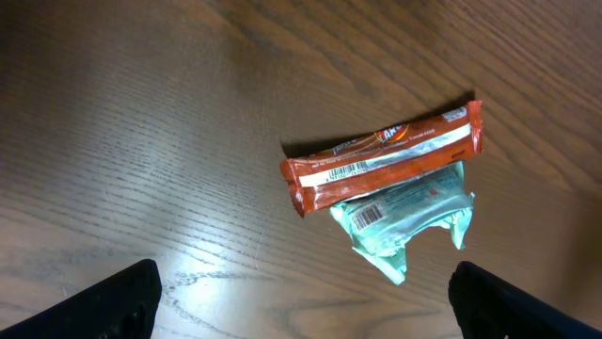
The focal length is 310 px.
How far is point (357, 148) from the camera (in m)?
0.247
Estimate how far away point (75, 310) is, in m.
0.065
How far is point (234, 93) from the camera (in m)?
0.224
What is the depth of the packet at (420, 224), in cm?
25.0
